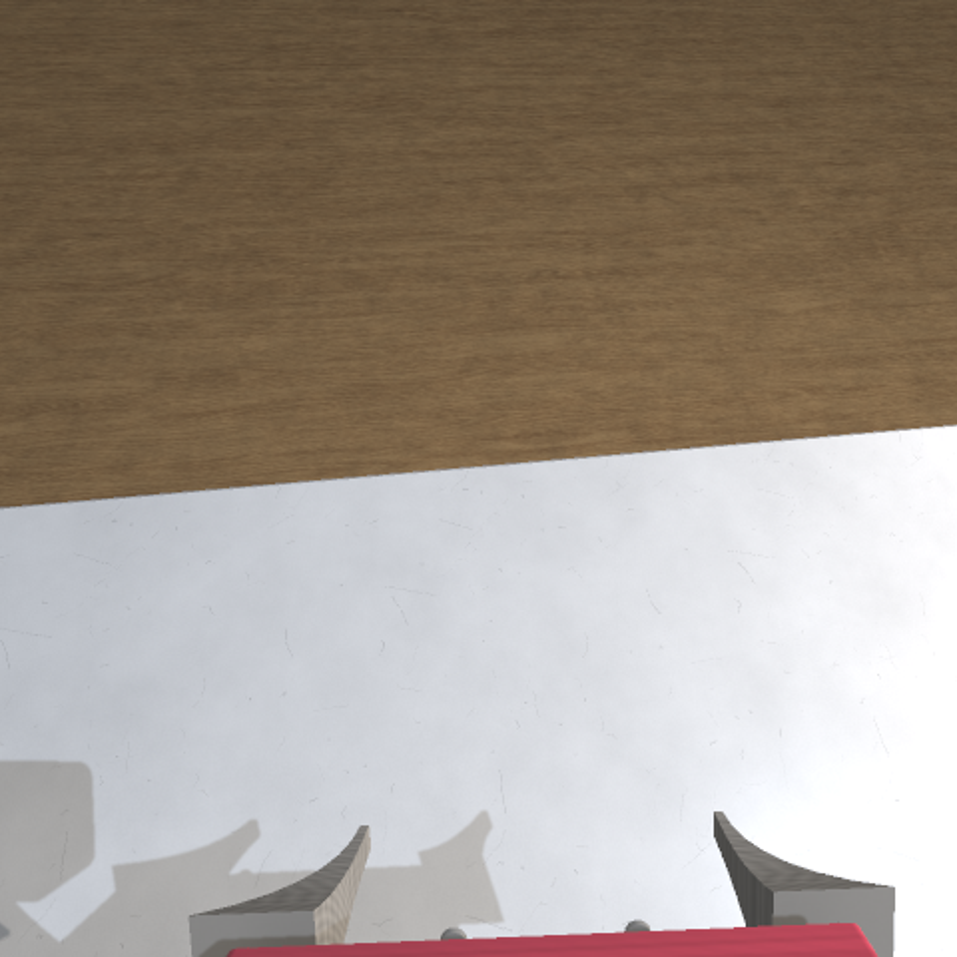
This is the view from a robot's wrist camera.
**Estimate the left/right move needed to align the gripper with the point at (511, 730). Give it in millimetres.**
11 millimetres to the left

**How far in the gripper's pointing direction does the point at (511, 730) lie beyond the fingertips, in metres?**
0.119 metres

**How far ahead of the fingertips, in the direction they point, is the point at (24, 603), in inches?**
5.6 inches

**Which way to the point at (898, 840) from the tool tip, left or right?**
right

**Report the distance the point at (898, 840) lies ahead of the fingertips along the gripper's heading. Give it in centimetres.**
10.0 centimetres

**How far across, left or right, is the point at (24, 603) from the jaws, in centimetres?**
23.2 centimetres to the left

